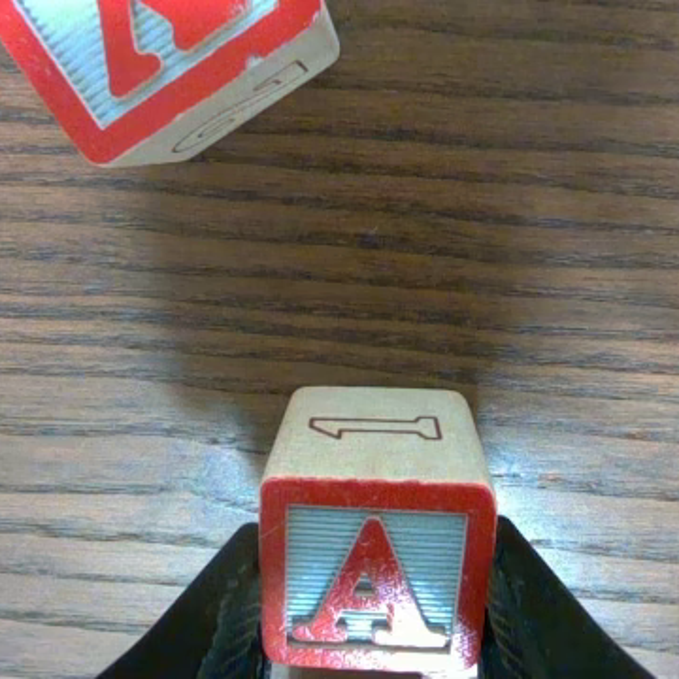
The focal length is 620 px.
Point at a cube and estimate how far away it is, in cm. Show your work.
Location: (376, 489)
Edges: (261, 529), (495, 529)
Span in the image = 495 − 261 = 234 px
Real span ≈ 2.9 cm
Distance = focal length × real span / span in the image = 620 × 2.9 / 234 = 7.7 cm
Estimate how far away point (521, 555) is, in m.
0.078
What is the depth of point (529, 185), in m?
0.093
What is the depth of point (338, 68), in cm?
8.8
